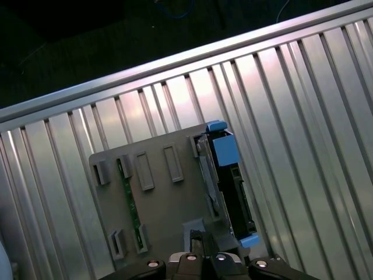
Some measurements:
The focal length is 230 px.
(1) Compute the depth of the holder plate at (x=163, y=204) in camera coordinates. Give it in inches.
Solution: 14.0 inches
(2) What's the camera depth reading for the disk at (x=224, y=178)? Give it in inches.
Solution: 8.5 inches
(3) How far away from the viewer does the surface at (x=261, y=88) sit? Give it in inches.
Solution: 14.9 inches
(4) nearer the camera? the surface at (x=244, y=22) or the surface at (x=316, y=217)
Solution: the surface at (x=316, y=217)
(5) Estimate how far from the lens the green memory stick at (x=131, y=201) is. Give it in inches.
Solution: 13.5 inches
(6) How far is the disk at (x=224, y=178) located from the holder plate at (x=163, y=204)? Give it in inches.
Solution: 6.7 inches
